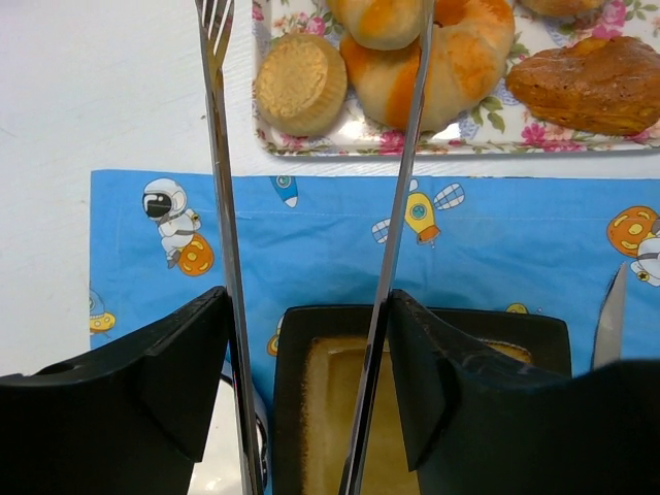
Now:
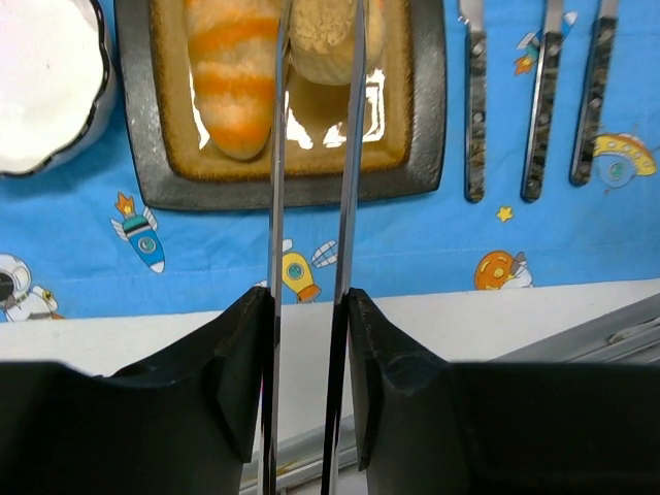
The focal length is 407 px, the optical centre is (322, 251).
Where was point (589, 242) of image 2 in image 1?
out of view
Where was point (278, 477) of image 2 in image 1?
out of view
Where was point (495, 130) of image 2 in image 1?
out of view
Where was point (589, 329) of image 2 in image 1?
out of view
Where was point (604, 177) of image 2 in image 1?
out of view
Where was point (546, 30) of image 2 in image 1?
out of view
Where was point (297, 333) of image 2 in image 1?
out of view
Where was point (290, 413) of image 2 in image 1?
out of view
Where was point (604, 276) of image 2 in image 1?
out of view
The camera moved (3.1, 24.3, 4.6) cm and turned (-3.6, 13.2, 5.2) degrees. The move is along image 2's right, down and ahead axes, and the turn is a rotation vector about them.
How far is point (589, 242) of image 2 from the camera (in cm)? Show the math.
Match in image 1: out of view, so can't triangulate
Depth ≈ 30.2 cm
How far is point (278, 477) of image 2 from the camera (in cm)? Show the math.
Match in image 1: out of view, so can't triangulate
Depth ≈ 29.6 cm
